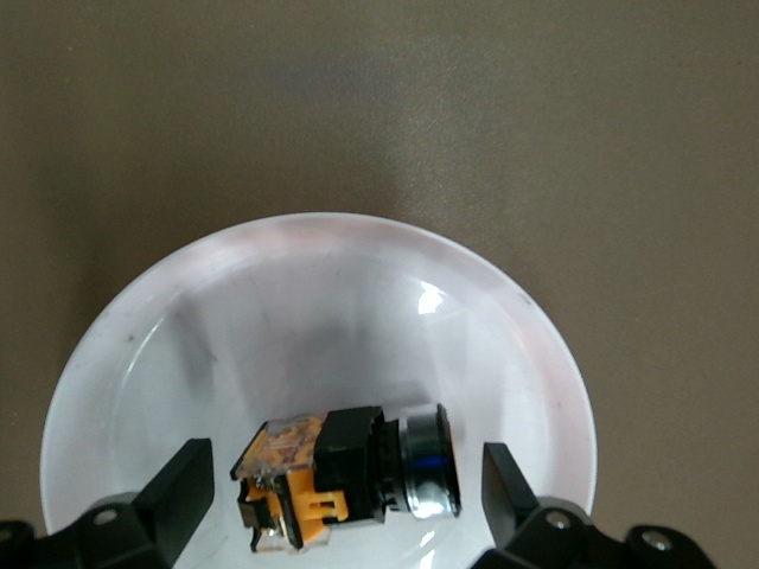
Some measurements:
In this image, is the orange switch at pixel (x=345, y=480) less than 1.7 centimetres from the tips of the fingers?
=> No
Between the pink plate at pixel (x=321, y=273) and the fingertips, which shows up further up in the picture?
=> The pink plate at pixel (x=321, y=273)
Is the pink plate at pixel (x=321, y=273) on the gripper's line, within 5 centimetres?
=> No
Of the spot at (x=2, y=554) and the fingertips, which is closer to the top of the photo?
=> The fingertips
